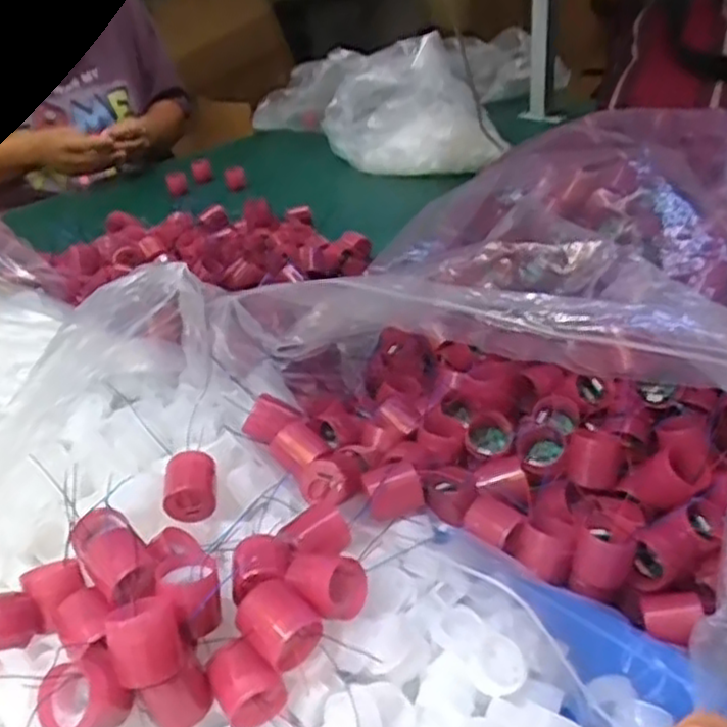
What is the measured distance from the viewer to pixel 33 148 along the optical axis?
3.763ft

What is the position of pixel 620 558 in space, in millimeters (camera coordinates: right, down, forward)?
(133, 101, 388)

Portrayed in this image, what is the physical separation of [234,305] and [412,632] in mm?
234

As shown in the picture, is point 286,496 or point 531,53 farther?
point 531,53

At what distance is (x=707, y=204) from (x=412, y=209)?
64.3cm

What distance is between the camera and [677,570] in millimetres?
394

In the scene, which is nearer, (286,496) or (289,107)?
(286,496)

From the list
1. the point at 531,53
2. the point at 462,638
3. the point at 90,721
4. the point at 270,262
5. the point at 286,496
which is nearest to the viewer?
the point at 90,721

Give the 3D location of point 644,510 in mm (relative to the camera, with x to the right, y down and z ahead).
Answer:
(162, 84, 431)

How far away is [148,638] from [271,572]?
0.064 m

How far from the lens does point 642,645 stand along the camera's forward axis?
37.7 centimetres

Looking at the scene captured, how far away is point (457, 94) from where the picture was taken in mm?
993

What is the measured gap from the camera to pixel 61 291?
731 mm

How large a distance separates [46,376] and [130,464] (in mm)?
96

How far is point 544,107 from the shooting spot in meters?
1.134

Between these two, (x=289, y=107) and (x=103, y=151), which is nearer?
(x=103, y=151)

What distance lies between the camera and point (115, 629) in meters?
0.321

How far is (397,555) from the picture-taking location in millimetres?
399

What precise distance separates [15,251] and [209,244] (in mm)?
198

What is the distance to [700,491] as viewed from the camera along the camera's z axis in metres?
0.416

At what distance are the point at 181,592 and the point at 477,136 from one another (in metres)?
0.795

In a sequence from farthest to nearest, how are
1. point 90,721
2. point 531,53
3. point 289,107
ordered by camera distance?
point 289,107
point 531,53
point 90,721

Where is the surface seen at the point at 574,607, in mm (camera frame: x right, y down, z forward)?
(112, 129, 397)
